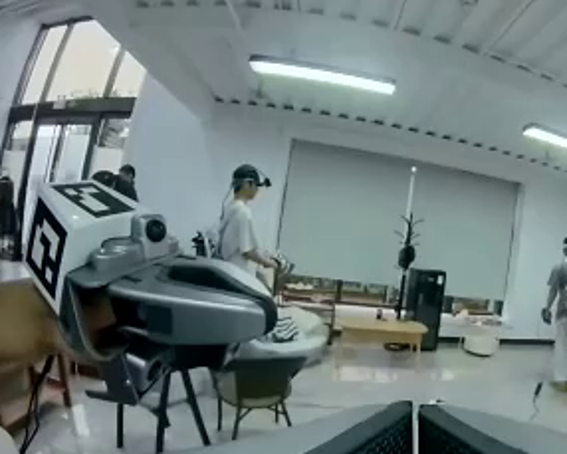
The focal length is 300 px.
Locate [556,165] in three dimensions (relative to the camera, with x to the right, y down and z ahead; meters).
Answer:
(3.937, -1.073, 3.195)

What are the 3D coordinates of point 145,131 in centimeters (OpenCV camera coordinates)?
(-200.5, -132.0, 446.3)

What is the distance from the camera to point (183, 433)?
5.739 ft

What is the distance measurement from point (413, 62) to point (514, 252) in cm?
330.8

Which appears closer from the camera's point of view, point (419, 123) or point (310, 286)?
point (419, 123)

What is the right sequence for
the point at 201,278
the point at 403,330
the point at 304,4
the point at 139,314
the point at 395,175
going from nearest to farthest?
the point at 139,314
the point at 201,278
the point at 304,4
the point at 403,330
the point at 395,175

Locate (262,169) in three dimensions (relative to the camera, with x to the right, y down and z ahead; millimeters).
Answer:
(-289, -758, 4193)

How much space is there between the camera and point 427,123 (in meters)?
3.433

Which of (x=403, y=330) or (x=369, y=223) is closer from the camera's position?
(x=403, y=330)

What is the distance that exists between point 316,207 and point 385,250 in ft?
3.713

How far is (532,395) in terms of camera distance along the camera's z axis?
1895 millimetres

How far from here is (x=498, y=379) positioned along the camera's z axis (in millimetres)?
2343

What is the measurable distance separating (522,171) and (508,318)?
235.1 centimetres

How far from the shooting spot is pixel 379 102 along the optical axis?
3231 mm

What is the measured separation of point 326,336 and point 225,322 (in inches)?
127.37

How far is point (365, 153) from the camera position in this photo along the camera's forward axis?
405.3 cm

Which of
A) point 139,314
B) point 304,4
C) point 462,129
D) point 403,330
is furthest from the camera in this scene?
point 462,129

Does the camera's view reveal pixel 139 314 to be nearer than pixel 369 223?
Yes

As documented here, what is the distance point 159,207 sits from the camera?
439.0 centimetres

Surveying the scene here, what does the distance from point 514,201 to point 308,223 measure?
10.294ft

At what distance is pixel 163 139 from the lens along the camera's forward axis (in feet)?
14.487

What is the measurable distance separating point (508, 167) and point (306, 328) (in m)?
3.651

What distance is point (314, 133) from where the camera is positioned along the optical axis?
13.343ft
